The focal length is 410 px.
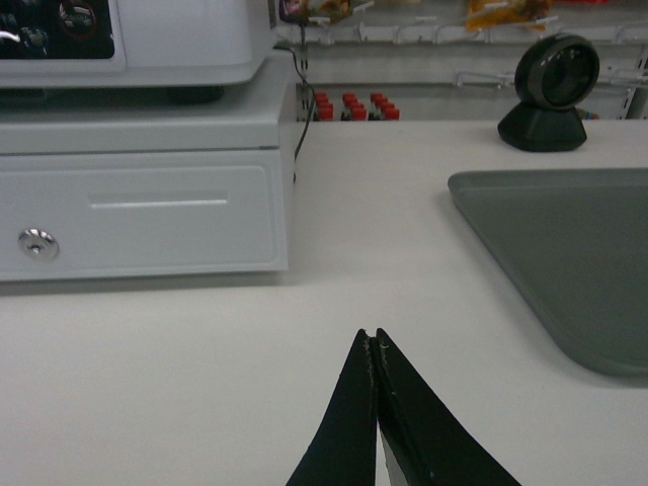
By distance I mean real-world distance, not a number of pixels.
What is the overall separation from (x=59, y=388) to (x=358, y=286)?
0.181m

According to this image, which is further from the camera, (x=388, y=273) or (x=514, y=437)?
(x=388, y=273)

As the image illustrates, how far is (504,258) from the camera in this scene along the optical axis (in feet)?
0.959

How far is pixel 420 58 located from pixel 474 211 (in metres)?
0.861

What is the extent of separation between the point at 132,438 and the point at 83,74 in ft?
0.579

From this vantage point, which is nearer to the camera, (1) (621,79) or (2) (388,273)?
(2) (388,273)

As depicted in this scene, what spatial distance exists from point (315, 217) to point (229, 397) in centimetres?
20.6

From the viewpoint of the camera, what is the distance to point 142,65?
20.2cm

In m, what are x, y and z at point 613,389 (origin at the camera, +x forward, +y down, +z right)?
(0.204, 0.071, 0.144)

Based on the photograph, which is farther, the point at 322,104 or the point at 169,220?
the point at 322,104

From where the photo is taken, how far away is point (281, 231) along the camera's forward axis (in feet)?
0.830

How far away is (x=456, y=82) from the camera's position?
110.8 centimetres

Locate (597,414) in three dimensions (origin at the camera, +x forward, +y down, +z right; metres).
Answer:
(0.192, 0.079, 0.128)

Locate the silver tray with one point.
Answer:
[568, 252]

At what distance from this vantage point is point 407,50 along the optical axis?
1072 millimetres

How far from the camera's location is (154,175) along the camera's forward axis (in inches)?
8.91

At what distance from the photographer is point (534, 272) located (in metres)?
0.289

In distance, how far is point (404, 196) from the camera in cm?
41.4
